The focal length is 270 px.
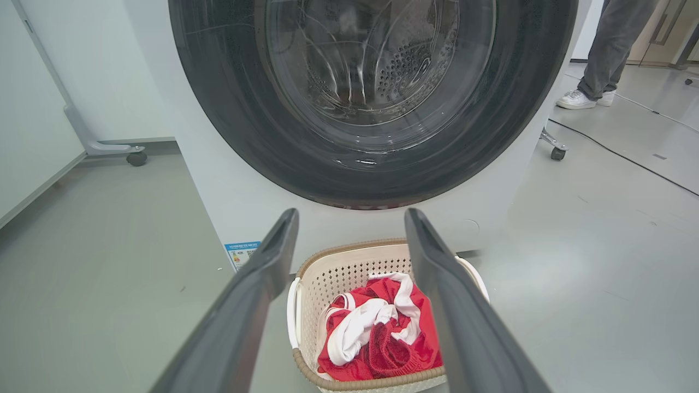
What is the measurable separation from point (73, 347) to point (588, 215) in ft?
4.42

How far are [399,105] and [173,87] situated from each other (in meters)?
0.33

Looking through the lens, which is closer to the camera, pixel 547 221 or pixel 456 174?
pixel 456 174

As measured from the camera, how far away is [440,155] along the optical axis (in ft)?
1.42

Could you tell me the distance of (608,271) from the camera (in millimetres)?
648

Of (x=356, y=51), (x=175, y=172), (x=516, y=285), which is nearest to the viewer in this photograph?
(x=356, y=51)

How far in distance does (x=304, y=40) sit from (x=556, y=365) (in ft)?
2.29

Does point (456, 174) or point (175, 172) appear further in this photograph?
point (175, 172)

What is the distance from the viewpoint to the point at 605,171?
1.04 m

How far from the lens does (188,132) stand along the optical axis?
384 mm

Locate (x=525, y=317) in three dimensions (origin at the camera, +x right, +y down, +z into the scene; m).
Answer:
(0.374, 0.232, 0.551)

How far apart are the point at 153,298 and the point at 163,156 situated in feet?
2.30

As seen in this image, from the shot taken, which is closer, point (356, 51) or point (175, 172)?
point (356, 51)

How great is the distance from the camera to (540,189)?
92.6cm

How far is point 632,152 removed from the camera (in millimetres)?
1151

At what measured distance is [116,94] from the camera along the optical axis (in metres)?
0.96

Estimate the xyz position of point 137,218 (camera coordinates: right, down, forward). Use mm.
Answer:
(-608, 30, 747)

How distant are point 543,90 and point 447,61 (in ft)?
0.47

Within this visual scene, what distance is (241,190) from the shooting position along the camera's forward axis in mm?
449

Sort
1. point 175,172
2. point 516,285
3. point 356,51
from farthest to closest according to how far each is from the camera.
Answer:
1. point 175,172
2. point 516,285
3. point 356,51

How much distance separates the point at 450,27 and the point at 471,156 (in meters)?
0.19

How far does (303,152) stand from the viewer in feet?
1.32

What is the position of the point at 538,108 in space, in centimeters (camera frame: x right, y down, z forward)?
(28.9, -15.3, 39.6)
